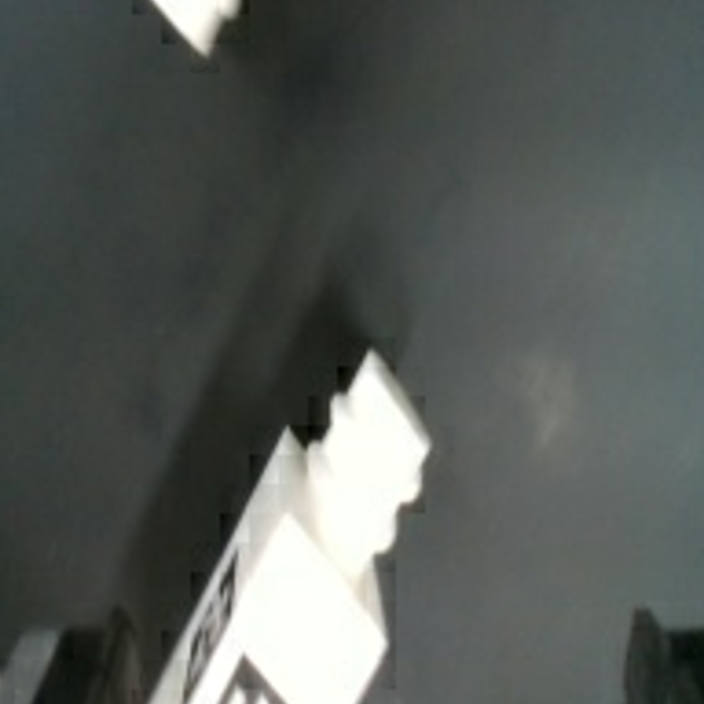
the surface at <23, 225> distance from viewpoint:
14.0 centimeters
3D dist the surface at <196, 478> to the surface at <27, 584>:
4.7 centimeters
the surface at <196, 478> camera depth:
15.4 centimeters
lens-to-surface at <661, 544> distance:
17.3 centimeters
